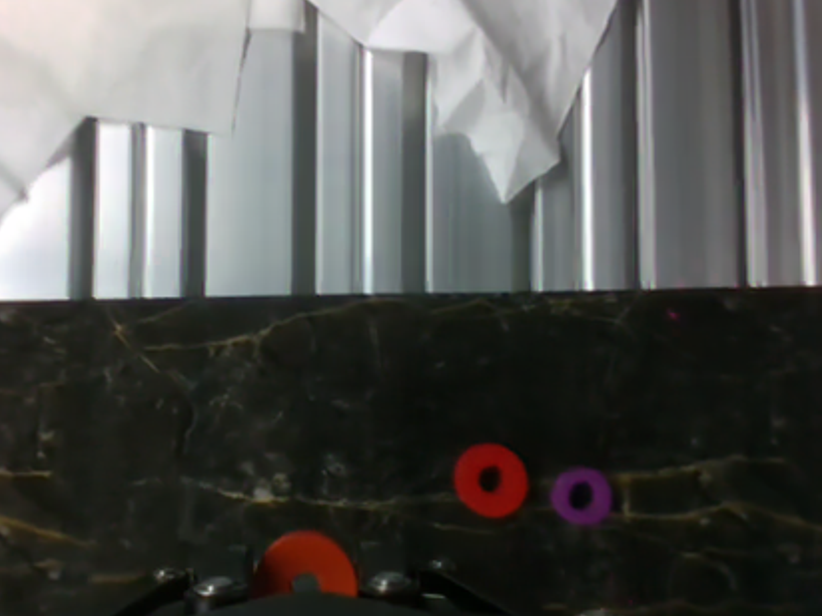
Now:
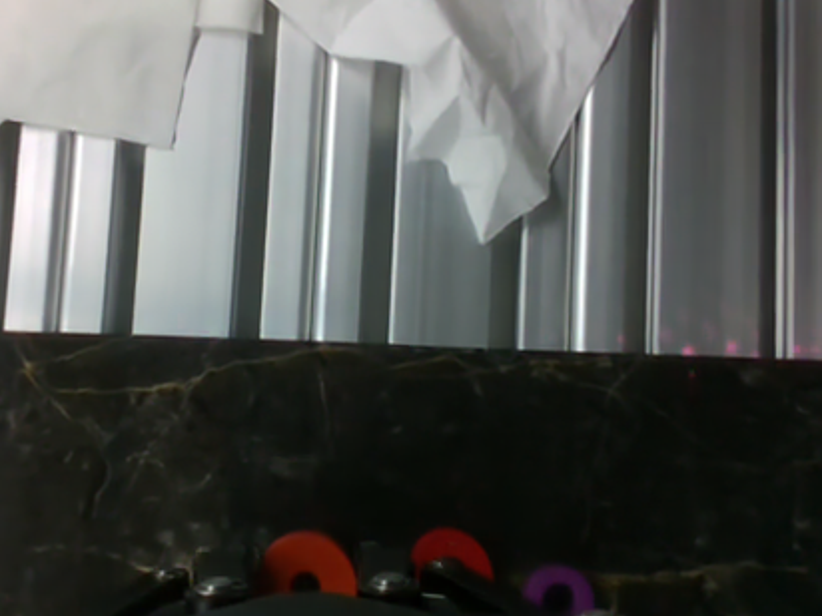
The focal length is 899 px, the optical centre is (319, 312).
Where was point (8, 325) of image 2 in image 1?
[98, 294]
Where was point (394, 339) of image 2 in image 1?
[432, 288]
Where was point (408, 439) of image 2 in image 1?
[449, 372]
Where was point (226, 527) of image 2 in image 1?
[299, 455]
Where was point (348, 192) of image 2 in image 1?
[385, 164]
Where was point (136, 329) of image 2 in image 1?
[209, 292]
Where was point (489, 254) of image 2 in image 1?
[509, 211]
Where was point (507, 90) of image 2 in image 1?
[520, 72]
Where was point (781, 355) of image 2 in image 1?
[755, 284]
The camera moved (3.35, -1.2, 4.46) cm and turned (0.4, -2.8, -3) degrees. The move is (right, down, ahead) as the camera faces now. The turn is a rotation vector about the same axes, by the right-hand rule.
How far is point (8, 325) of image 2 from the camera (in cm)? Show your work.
Match in image 1: (98, 294)
Lens distortion: small
With the camera's turn undone = (98, 294) rotated by (-0.4, 2.8, 3) degrees = (145, 290)
Disparity in x = 145 - 8 = 137 px
Pixels from centre = 145 - 319 = -174 px
Depth = (focal length * move right - pixels from centre * move ahead) / disparity = (899 * 3.35 - (-174) * 4.46) / 137 = (3011.65 - (-776.04)) / 137 = 3787.69 / 137 = 27.6 cm
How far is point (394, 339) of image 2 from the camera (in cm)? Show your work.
Match in image 1: (432, 288)
Lens distortion: small
With the camera's turn undone = (432, 288) rotated by (-0.4, 2.8, 3) degrees = (478, 301)
Disparity in x = 478 - 394 = 84 px
Pixels from centre = 478 - 319 = 159 px
Depth = (focal length * move right - pixels from centre * move ahead) / disparity = (899 * 3.35 - 159 * 4.46) / 84 = (3011.65 - 709.14) / 84 = 2302.51 / 84 = 27.4 cm
